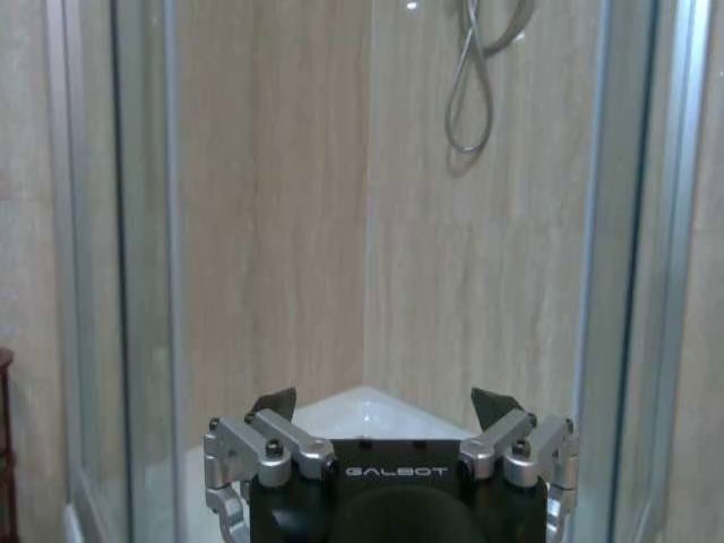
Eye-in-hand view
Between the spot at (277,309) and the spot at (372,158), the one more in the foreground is the spot at (277,309).
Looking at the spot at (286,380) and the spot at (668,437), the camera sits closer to the spot at (668,437).
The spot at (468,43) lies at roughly one thousand one millimetres from the camera.
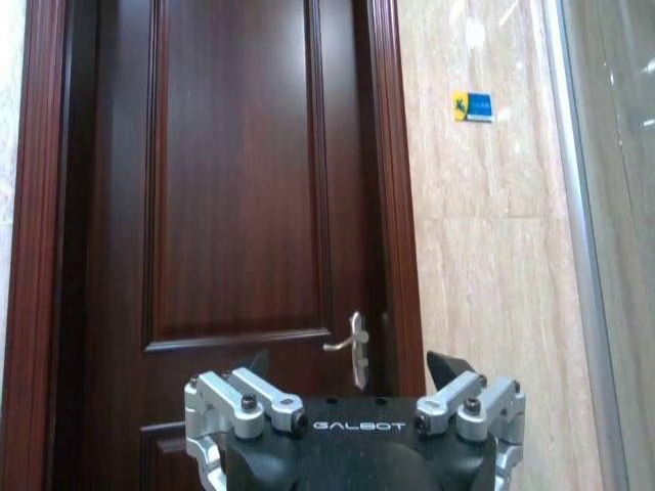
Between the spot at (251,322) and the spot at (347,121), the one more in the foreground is the spot at (251,322).
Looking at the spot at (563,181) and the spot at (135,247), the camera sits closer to the spot at (135,247).
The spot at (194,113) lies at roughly eight hundred thirty-nine millimetres from the camera.
